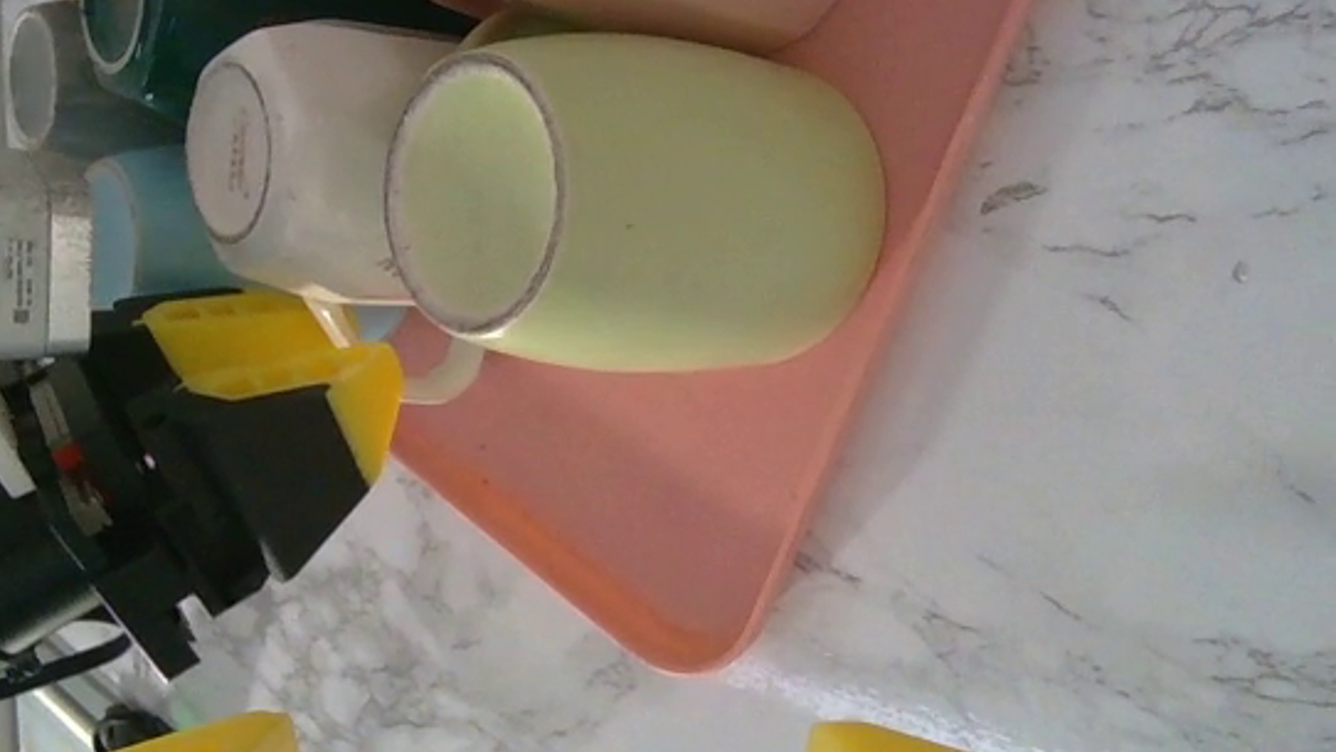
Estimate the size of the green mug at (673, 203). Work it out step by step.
Real span ~ 12.0 cm
Edges: (385, 203), (883, 203)
Apparent span = 883 - 385 = 498 px
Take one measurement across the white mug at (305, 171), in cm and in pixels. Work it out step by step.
Real span ~ 6.9 cm
Edges: (286, 289), (330, 22)
Apparent span = sqrt((330 - 286)**2 + (289 - 22)**2) = 271 px
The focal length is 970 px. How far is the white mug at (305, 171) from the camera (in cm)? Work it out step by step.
Distance = focal length * real span / apparent span = 970 * 6.9 / 271 = 24.7 cm
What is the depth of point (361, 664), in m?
0.43
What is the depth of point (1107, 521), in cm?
21.7
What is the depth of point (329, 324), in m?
0.30
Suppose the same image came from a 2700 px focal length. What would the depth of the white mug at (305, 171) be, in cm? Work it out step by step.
Distance = focal length * real span / apparent span = 2700 * 6.9 / 271 = 68.7 cm
